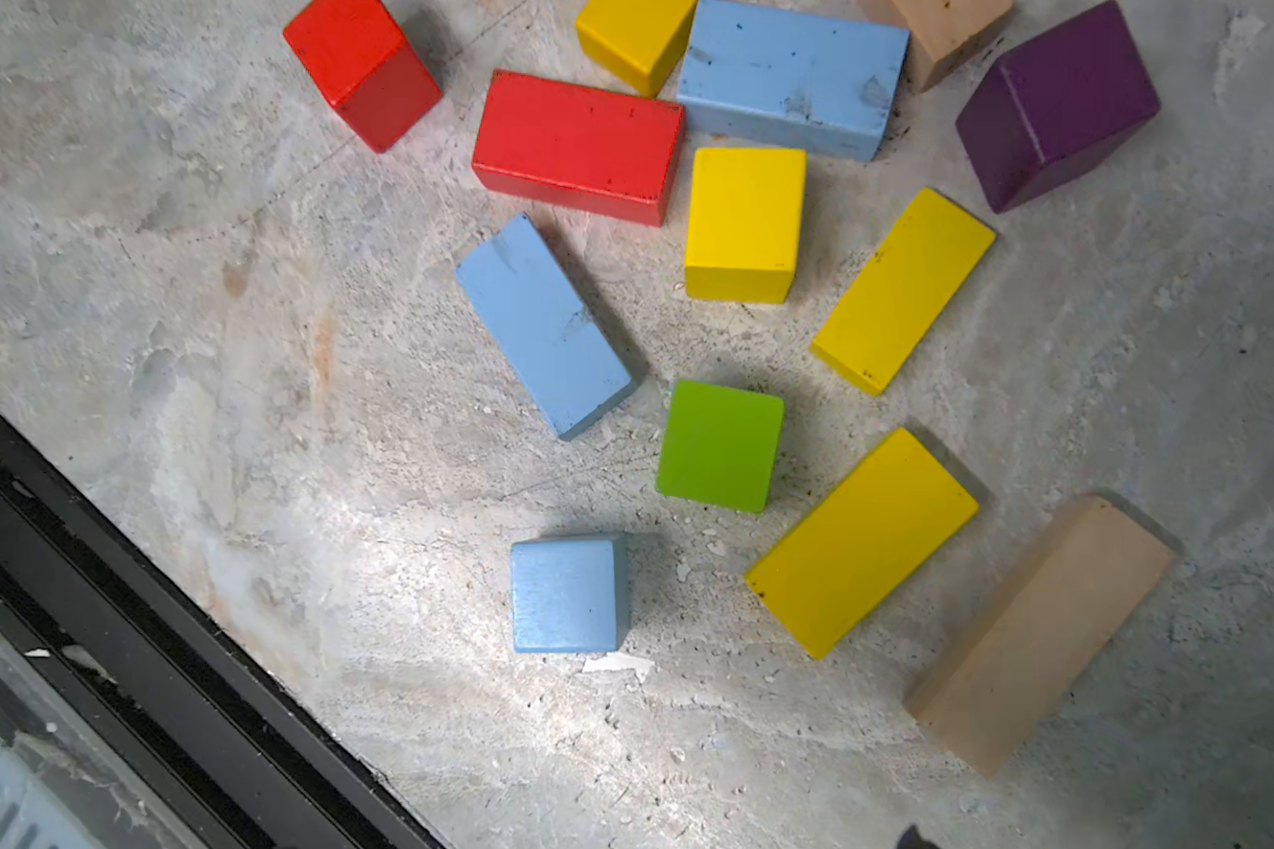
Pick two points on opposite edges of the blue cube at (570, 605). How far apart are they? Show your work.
Real span ≈ 3.1 cm
Edge pixels: (568, 536), (572, 653)
Apparent span = √((572 − 568)² + (653 − 536)²) = 117 px
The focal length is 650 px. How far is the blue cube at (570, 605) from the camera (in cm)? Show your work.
Distance = focal length × real span ÷ apparent span = 650 × 3.1 ÷ 117 = 17.2 cm
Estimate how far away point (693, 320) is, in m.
0.207
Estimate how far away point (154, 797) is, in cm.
22.8
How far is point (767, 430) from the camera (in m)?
0.175
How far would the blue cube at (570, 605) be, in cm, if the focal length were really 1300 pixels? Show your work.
Distance = focal length × real span ÷ apparent span = 1300 × 3.1 ÷ 117 = 34.4 cm
